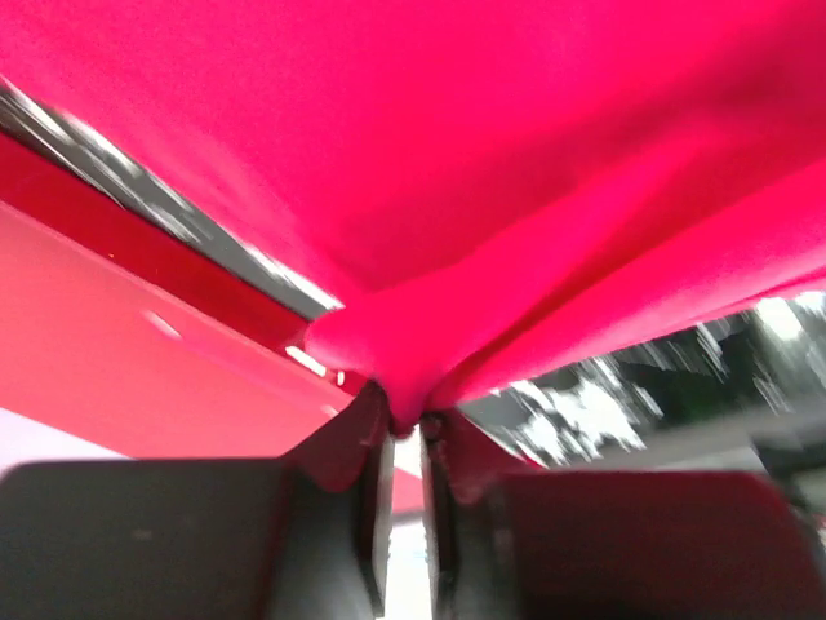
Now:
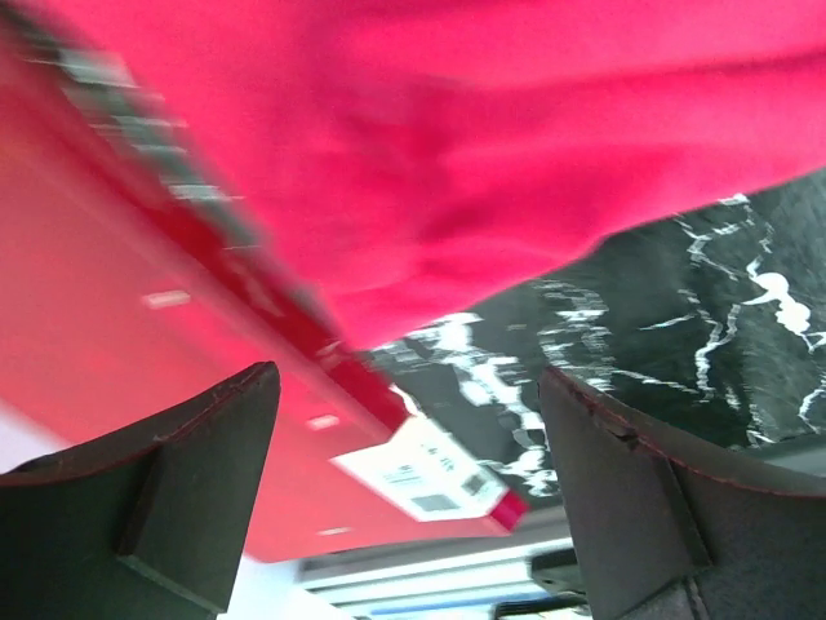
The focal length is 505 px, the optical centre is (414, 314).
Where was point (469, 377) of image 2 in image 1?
hidden
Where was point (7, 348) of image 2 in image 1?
[36, 374]
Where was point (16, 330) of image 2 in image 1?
[40, 360]
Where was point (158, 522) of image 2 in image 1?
on the gripper
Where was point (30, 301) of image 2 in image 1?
[45, 337]
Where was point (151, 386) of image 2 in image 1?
[176, 399]
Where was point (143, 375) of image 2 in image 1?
[166, 390]
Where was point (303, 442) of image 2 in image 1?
hidden
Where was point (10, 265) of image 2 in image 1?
[19, 309]
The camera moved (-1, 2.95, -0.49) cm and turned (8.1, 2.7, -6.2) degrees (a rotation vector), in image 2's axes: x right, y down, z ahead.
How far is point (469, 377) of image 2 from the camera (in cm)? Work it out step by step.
In image 1: hidden, so can't triangulate
Estimated depth ≈ 21.2 cm
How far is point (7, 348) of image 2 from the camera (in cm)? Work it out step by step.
In image 1: (36, 374)
Lens distortion: small
Without the rotation = (36, 374) rotated by (-8.1, -2.7, 6.2) degrees = (-20, 406)
Shift in y = 406 − 348 = 58 px
Pixels from centre = 406 − 314 = 92 px
Depth = (focal length × move down − pixels from centre × move ahead) ÷ shift = (505 × 2.95 − 92 × (-0.49)) ÷ 58 = (1489.75 − (-45.08)) ÷ 58 = 1534.83 ÷ 58 = 26.5 cm
